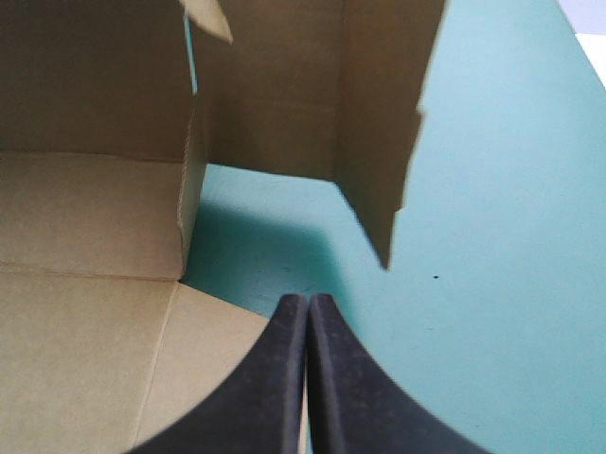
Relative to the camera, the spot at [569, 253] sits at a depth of 36.8 centimeters.
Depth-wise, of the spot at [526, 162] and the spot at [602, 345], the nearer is the spot at [602, 345].
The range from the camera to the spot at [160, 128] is 34.9 centimeters.
